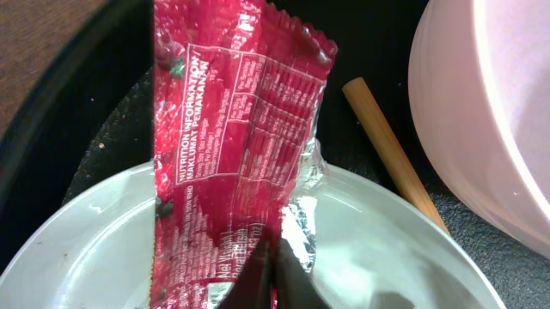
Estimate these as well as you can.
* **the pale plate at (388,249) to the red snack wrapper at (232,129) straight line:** 73mm
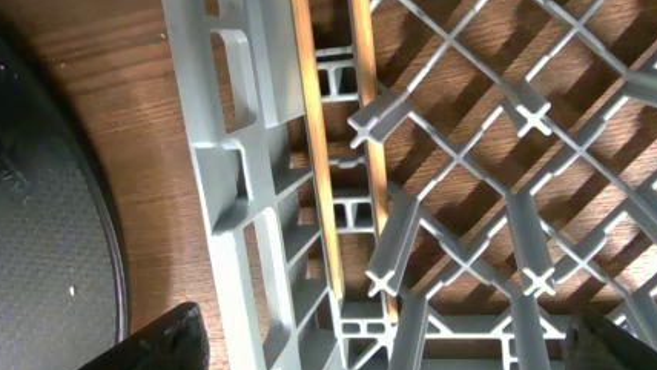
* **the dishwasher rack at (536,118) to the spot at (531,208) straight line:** 74mm
